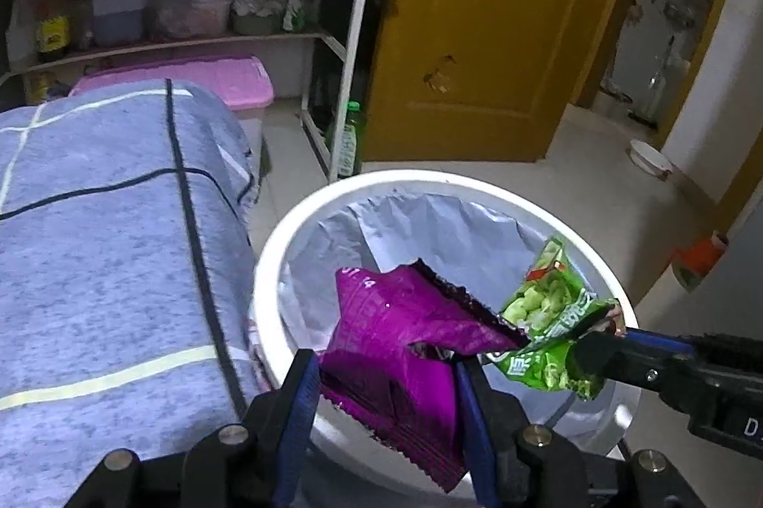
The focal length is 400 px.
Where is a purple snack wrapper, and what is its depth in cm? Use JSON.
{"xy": [383, 370], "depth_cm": 9.3}
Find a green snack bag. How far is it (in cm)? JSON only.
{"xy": [551, 300], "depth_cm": 16.0}
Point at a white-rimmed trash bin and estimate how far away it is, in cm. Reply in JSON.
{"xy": [476, 233], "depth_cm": 32.5}
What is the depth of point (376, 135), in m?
1.190
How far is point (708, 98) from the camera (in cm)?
156.6
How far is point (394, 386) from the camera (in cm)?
9.2
